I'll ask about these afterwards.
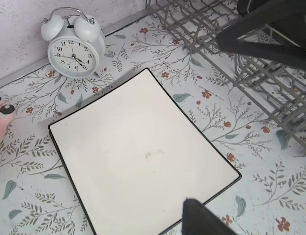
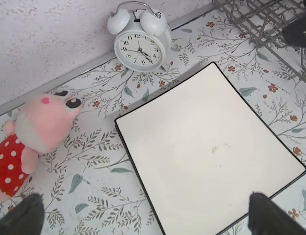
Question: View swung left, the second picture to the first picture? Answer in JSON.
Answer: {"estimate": "no"}

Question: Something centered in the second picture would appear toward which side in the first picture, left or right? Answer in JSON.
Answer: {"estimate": "left"}

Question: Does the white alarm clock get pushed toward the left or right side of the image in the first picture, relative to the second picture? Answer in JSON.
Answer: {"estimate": "left"}

